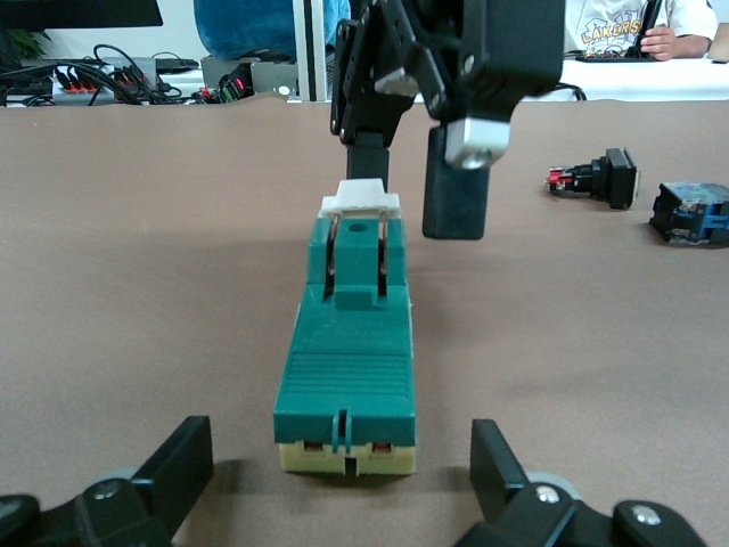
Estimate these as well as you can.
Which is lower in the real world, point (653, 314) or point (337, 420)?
point (653, 314)
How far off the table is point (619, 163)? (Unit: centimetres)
3.0
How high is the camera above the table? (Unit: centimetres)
13.2
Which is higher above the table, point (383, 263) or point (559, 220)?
point (383, 263)
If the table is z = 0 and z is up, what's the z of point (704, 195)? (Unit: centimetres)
2.8
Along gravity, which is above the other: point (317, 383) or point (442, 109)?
point (442, 109)
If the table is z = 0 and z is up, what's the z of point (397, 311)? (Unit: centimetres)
3.0
